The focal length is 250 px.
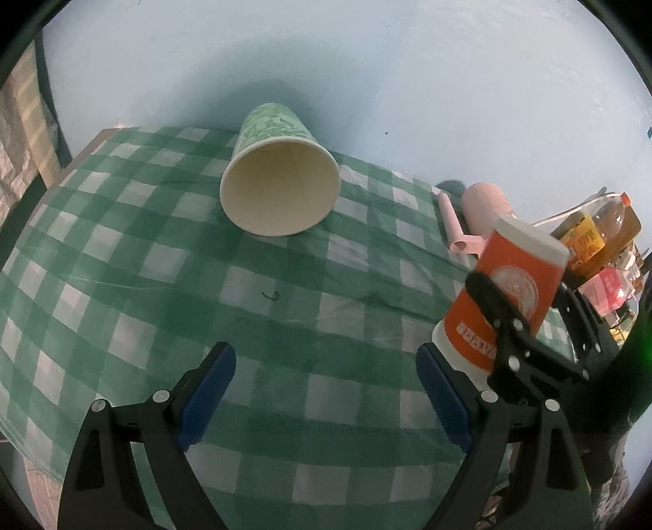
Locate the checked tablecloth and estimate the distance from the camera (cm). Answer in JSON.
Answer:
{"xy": [285, 326], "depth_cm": 16.5}

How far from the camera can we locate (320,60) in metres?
0.196

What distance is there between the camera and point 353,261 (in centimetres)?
21.0

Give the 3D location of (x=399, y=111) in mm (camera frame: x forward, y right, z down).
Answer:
(246, 89, -198)

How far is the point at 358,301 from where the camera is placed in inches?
7.57

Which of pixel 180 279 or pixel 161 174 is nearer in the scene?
pixel 180 279

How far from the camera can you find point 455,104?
22.5 centimetres

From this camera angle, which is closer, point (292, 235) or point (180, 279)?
point (180, 279)

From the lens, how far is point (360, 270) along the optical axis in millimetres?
208

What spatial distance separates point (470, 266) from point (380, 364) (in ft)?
0.585

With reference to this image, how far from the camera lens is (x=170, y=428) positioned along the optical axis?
0.176 feet

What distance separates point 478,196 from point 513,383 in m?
0.268

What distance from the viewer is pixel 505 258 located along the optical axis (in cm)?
11.7

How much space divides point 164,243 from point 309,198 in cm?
12.1

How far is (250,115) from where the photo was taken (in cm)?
20.1

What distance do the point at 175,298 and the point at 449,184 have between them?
38.1cm

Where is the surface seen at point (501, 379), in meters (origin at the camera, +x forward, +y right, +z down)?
(0.086, 0.081, 0.048)

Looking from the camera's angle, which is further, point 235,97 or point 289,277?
point 235,97
